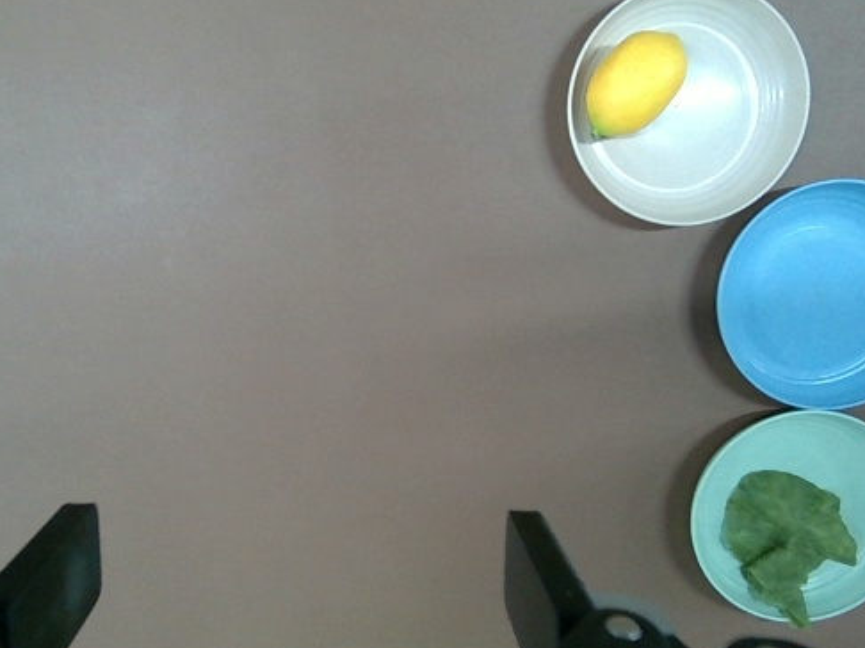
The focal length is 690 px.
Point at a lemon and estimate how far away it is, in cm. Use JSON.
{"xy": [639, 75], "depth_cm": 52.2}
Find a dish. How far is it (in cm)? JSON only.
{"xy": [707, 159], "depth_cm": 58.1}
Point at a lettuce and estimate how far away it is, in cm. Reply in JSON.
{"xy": [782, 526], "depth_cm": 60.2}
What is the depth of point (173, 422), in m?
0.625
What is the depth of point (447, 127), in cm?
58.8
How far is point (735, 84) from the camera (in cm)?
57.3
